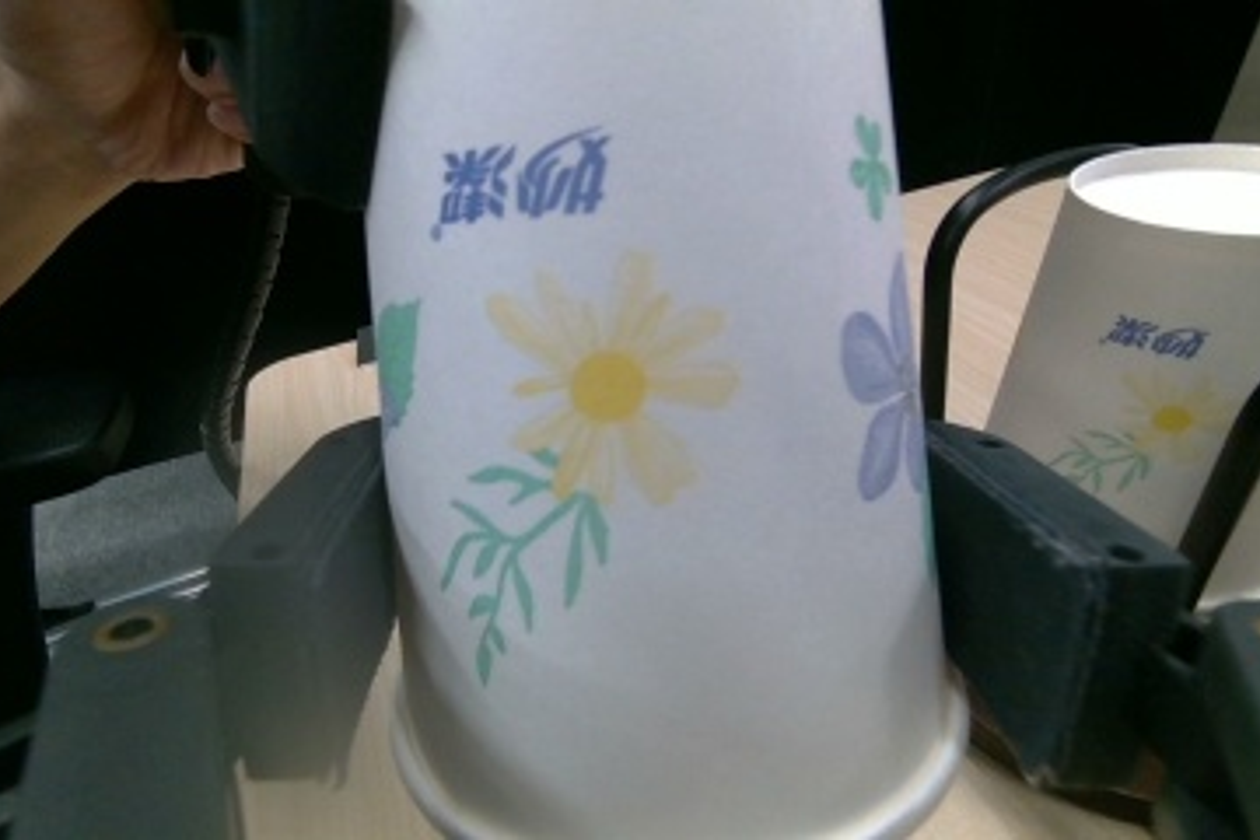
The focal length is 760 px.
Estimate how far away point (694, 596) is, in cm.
6.2
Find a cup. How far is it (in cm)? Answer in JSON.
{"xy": [677, 673], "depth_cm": 6.2}
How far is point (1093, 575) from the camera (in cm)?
6.0
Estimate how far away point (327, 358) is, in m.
0.436
